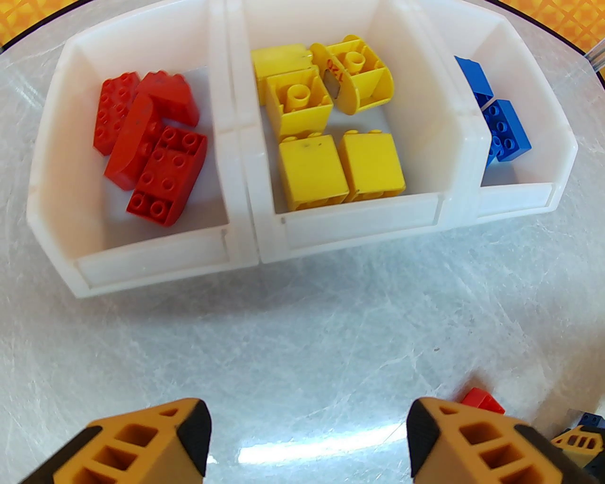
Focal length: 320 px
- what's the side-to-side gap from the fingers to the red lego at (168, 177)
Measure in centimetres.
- Left 7.0 cm.
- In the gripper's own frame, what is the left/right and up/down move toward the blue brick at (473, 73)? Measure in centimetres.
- Right 15.9 cm; up 12.6 cm.
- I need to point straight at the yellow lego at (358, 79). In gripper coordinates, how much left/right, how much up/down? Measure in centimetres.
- Right 4.8 cm; up 10.1 cm.
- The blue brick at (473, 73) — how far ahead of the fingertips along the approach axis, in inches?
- 7.1 in.
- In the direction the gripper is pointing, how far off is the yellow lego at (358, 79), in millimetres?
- 146 mm.
